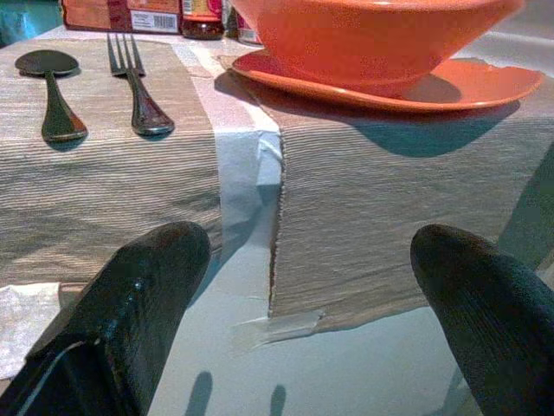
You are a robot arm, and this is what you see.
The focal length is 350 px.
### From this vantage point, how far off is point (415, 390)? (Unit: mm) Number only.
485

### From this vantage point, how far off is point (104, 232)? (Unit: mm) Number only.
184

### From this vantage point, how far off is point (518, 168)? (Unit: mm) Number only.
259

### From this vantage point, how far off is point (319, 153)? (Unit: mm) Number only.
200

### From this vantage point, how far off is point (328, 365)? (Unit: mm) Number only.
379

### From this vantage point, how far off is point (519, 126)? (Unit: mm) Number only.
238

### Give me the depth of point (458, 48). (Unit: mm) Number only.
192

